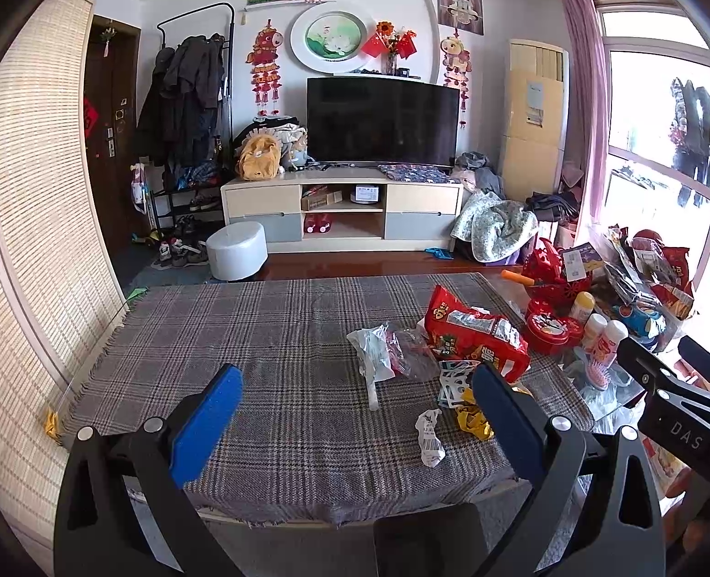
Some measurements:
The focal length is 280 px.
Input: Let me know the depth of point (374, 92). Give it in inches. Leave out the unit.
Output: 61.7
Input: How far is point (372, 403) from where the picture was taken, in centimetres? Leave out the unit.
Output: 39.9
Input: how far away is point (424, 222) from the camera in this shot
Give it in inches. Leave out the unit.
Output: 66.2
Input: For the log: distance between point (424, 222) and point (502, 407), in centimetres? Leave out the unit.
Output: 170.5
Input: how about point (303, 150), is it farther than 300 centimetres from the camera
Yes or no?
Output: No
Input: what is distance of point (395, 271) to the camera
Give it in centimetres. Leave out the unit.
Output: 158.5
